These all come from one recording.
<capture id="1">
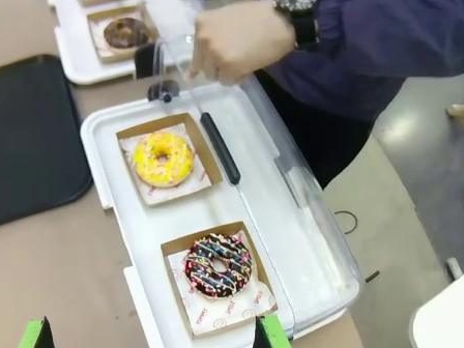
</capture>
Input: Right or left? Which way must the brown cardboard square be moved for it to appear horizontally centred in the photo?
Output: right
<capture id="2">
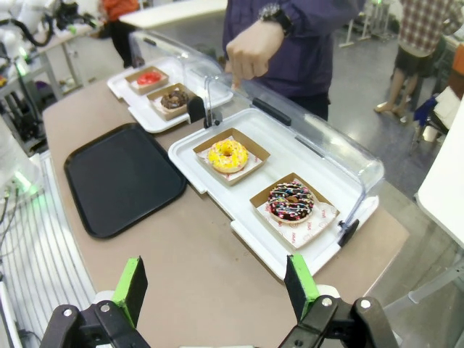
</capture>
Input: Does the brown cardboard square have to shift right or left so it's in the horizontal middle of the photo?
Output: right
